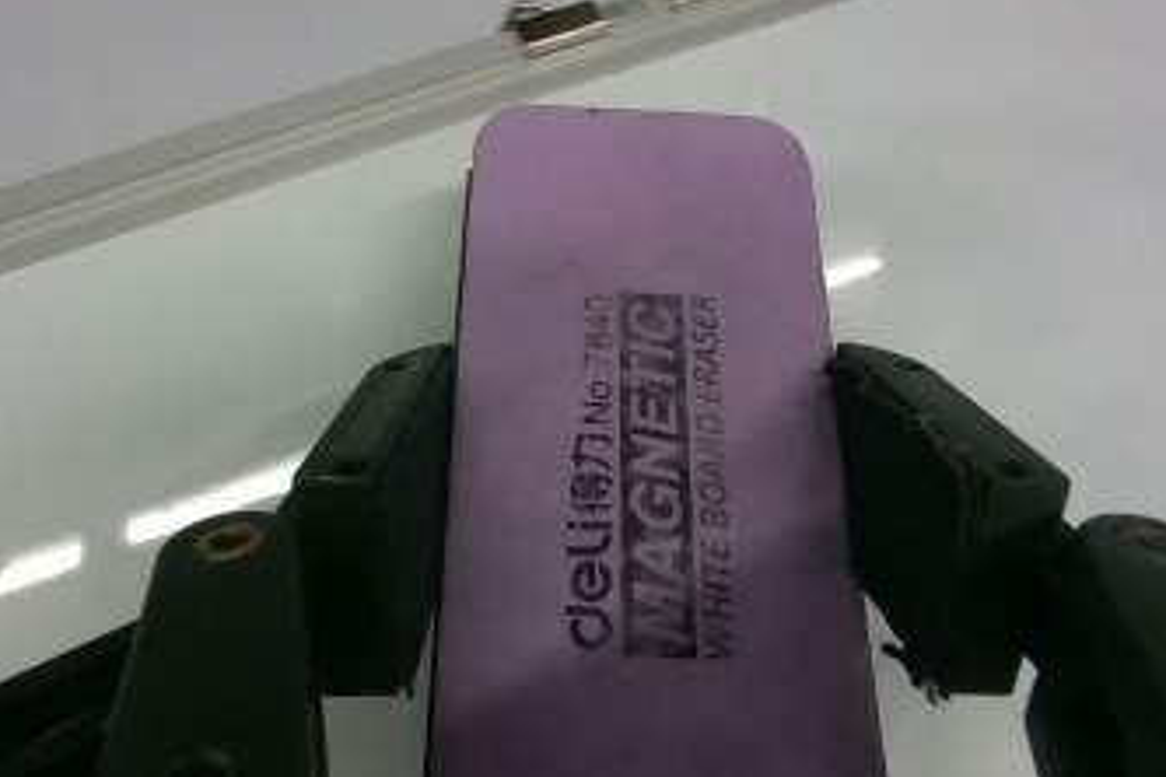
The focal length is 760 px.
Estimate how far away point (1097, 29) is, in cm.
16.2
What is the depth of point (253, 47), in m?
0.17
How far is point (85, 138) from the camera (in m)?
0.16
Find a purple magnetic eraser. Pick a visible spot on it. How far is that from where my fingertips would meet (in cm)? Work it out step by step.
Where the fingertips would meet: at (639, 422), depth ≈ 11.2 cm
Purple magnetic eraser: at (656, 649), depth ≈ 7.6 cm
Ahead = object depth - fingertip depth = 7.6 - 11.2 = -3.6 cm
Right of the fingertips ≈ -0.2 cm
Down from the fingertips ≈ 2.1 cm
Straight-line distance = sqrt(ahead^2 + right^2 + down^2) = sqrt((-3.6)^2 + (-0.2)^2 + 2.1^2) = 4.2 cm
